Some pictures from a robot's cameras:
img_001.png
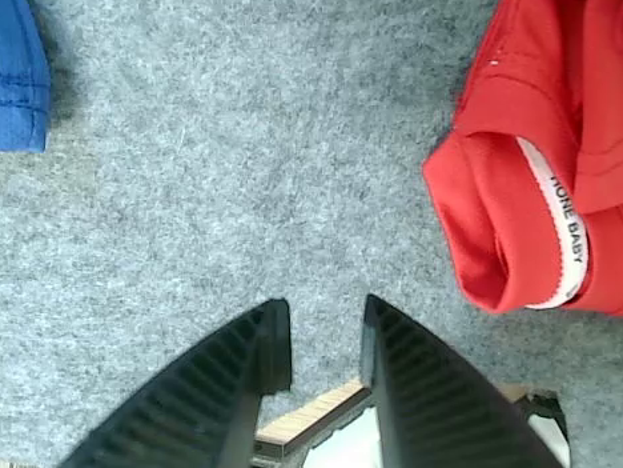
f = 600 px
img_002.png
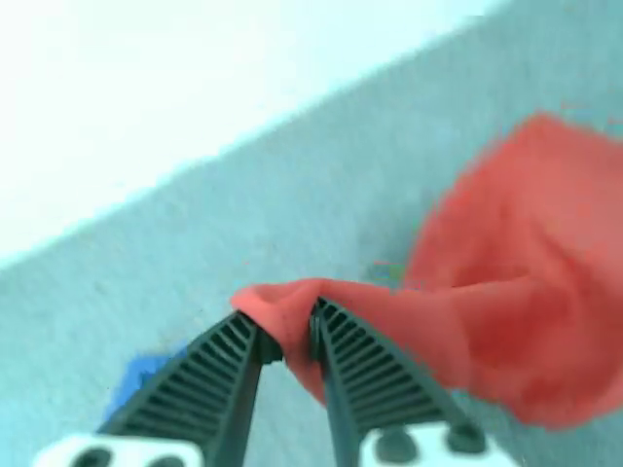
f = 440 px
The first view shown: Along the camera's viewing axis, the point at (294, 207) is 15.7cm out.
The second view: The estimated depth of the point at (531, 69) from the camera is 40.5cm.
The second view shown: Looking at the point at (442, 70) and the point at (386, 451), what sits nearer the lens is the point at (386, 451).
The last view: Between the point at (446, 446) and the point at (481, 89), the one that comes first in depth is the point at (446, 446).
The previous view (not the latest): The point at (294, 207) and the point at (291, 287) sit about 2.6cm from each other.
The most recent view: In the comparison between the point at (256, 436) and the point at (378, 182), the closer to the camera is the point at (256, 436).
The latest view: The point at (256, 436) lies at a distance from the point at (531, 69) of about 39.6cm.
